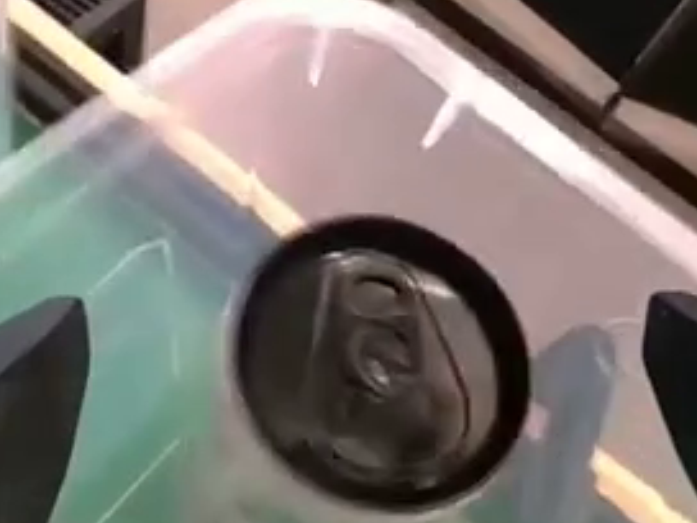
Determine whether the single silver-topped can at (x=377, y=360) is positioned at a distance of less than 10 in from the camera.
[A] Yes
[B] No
A
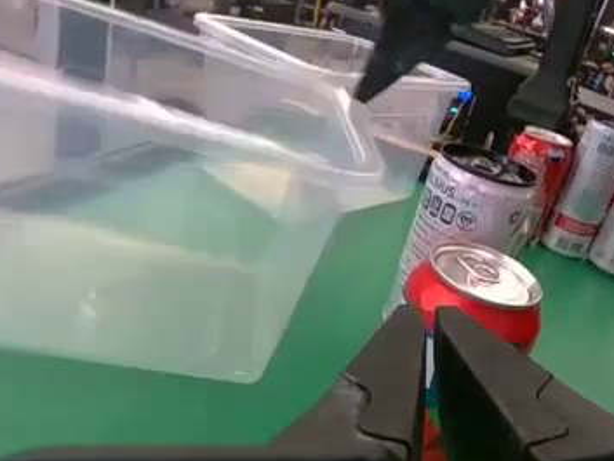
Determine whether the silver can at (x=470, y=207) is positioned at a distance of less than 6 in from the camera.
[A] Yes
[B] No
B
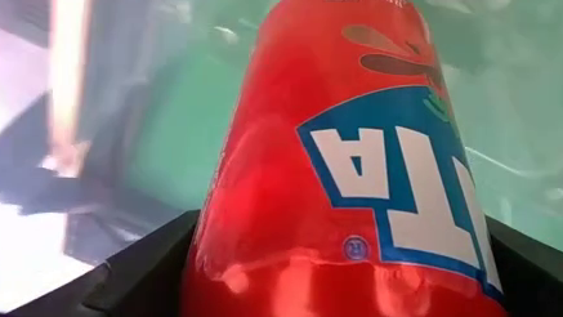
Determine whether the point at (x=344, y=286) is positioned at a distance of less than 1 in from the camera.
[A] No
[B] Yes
A
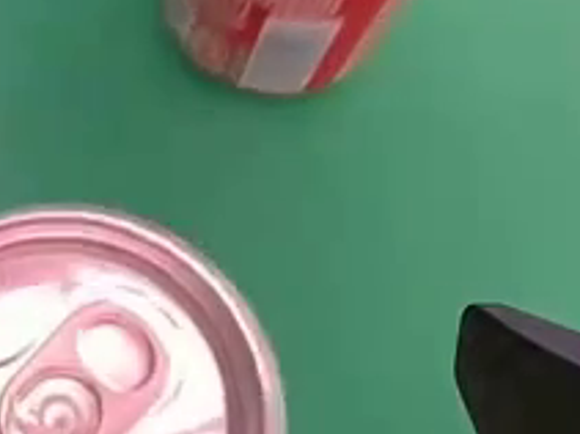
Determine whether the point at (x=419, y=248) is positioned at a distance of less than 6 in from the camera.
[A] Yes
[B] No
B
